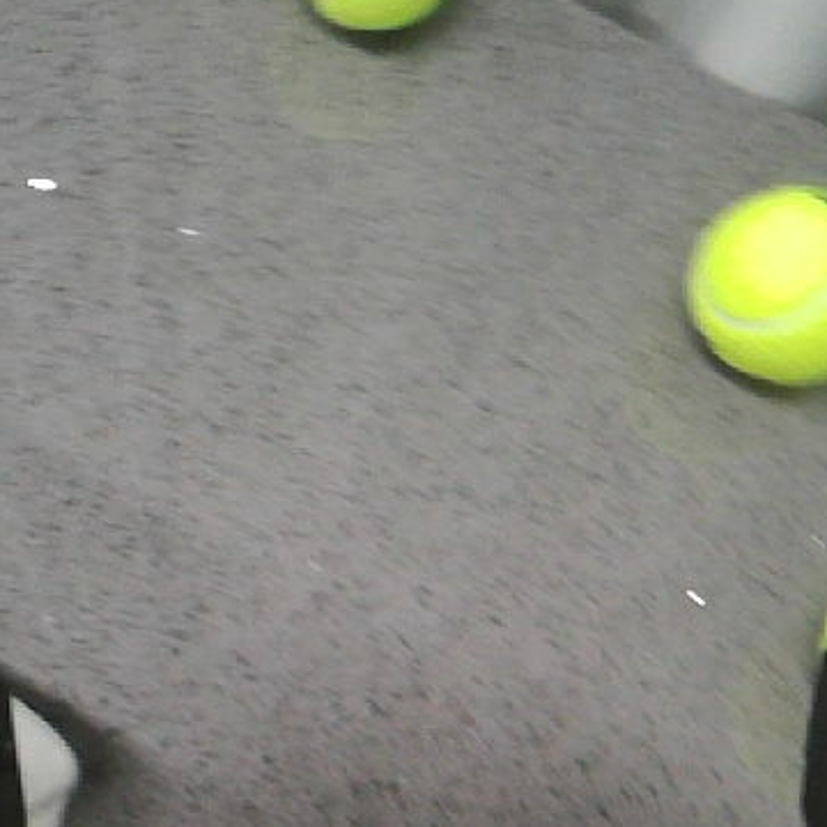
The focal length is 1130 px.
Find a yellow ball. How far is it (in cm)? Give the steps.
Pixel: (793, 269)
Edges: (794, 187), (794, 384)
Apparent size = 384 − 187 = 197 px
Real size ≈ 6.6 cm
Depth = focal length × real size ÷ apparent size = 1130 × 6.6 ÷ 197 = 37.9 cm
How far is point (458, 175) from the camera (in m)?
0.437
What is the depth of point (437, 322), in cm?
40.2
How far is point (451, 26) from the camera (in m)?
0.474
